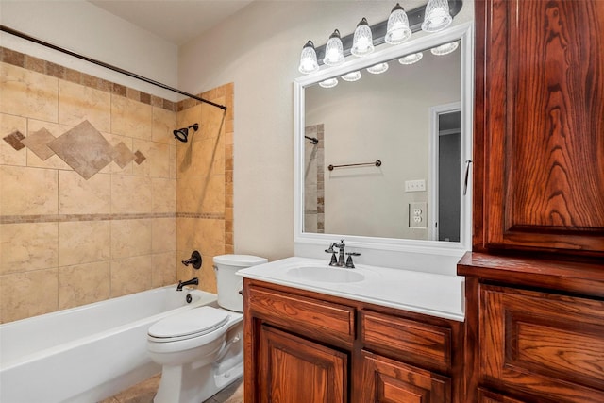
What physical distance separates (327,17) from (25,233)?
2.36 metres

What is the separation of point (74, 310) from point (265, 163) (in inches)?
67.4

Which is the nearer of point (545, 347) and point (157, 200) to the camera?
point (545, 347)

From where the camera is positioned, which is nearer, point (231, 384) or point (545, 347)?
point (545, 347)

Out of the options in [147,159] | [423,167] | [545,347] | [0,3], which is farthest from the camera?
[147,159]

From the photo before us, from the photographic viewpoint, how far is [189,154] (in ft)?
8.57

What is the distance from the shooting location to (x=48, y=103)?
196cm

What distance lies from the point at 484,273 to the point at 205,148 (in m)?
2.28

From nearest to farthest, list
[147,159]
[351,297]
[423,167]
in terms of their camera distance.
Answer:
[351,297] < [423,167] < [147,159]

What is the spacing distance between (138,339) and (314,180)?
4.85 ft

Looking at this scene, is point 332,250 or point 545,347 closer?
point 545,347

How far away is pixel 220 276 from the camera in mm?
1997

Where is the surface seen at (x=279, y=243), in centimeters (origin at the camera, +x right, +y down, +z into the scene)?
(-15, 29, 197)

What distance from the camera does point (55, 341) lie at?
6.35ft

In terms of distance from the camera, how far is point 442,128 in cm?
138

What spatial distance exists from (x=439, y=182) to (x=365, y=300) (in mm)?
715

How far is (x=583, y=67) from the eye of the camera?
2.07 ft

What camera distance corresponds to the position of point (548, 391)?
0.65 m

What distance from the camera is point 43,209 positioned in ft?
6.39

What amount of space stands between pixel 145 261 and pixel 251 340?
1.56 metres

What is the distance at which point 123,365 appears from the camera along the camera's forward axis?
1.74m

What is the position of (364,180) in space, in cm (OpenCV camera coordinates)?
(36, -12, 163)

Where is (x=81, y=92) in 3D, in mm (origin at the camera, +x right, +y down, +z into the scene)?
(-1630, -810, 2125)
